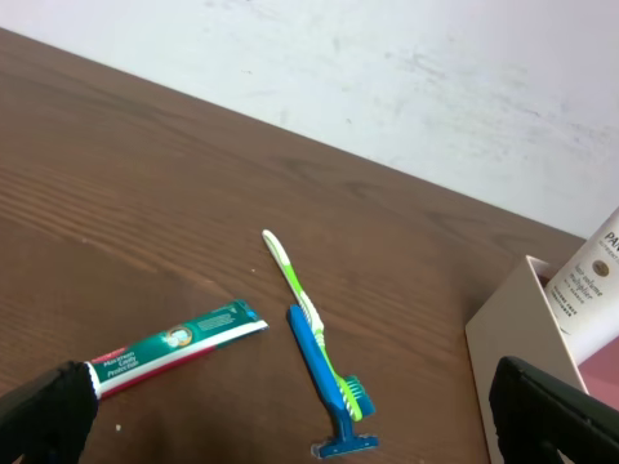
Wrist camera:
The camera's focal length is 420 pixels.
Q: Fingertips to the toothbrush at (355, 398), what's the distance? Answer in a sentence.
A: Measured from the fingertips, the toothbrush at (355, 398) is 19.8 centimeters away.
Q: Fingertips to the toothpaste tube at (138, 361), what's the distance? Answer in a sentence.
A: Measured from the fingertips, the toothpaste tube at (138, 361) is 16.8 centimeters away.
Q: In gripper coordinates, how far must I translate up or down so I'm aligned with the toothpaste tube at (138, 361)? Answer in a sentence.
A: For the arm to point straight at the toothpaste tube at (138, 361), its up/down shift in the end effector's frame is 9.7 centimeters down.
